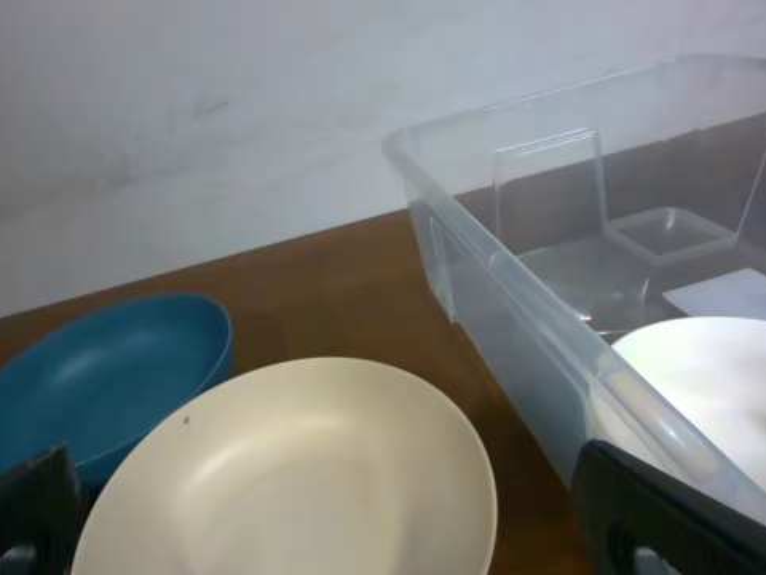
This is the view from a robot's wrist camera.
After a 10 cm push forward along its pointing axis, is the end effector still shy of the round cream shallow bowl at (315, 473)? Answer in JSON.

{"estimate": true}

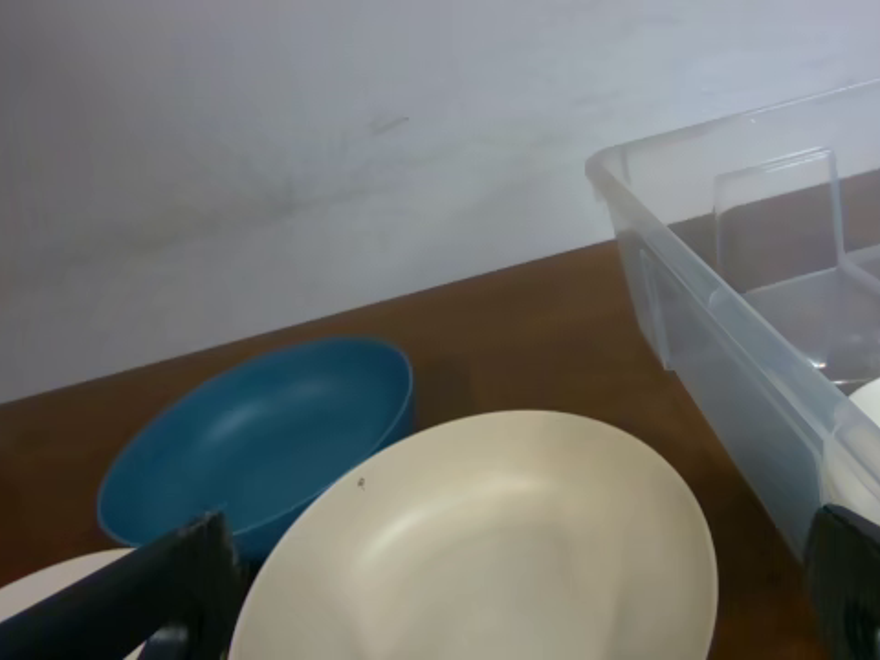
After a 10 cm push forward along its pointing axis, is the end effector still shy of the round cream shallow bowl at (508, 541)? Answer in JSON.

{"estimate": true}

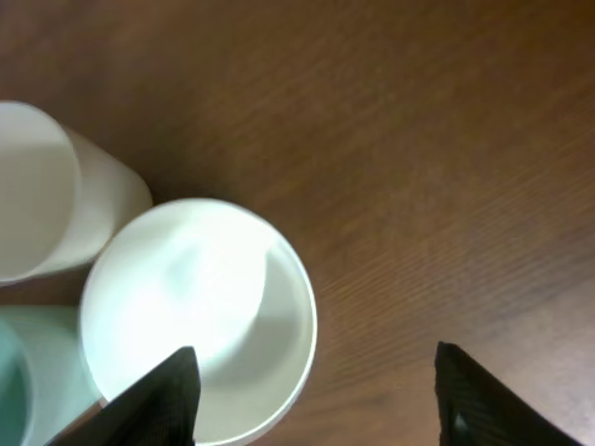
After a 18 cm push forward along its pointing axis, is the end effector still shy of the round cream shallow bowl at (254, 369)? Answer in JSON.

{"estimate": false}

